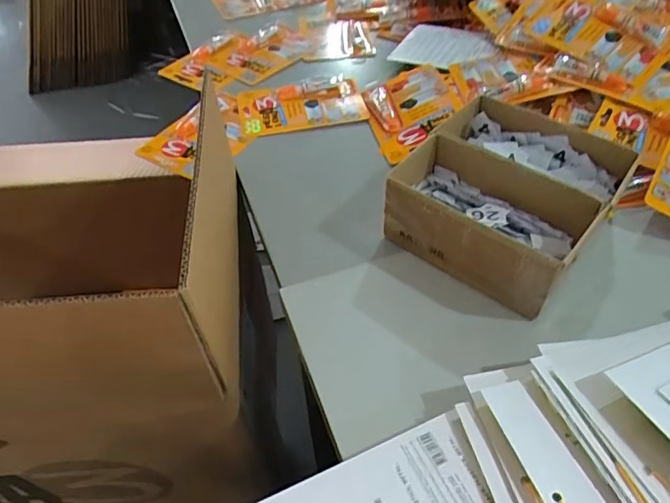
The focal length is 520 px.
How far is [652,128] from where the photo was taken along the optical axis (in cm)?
54.6

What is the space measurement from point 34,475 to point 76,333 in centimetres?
28.5

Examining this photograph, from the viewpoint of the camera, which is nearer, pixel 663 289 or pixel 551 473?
pixel 551 473

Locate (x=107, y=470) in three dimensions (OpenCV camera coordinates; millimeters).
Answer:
(-234, 225, 539)

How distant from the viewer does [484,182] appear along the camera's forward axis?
19.14 inches

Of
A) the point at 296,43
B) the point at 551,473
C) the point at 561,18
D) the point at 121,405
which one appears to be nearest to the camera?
the point at 551,473

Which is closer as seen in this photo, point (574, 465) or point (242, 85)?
point (574, 465)

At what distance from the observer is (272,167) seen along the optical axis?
625 mm

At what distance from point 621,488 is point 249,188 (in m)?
0.473

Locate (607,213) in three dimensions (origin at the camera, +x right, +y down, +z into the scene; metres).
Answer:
(0.217, -0.030, 0.417)

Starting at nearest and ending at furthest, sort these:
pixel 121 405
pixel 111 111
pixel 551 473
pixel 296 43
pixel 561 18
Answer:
1. pixel 551 473
2. pixel 121 405
3. pixel 561 18
4. pixel 296 43
5. pixel 111 111

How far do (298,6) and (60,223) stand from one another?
0.418 metres

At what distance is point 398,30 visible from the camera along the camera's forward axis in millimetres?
709

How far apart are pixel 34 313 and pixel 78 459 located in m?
0.248

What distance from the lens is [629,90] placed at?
57.6 cm

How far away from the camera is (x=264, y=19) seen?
714 mm

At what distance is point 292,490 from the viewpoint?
0.336 metres

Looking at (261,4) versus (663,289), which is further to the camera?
(261,4)

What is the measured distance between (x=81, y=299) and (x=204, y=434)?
20.2 cm

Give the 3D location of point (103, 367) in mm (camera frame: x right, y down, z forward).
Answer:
(-173, 87, 393)

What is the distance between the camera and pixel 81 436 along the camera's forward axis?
1.556ft

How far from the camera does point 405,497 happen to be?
0.329 metres

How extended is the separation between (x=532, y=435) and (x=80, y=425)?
371 millimetres
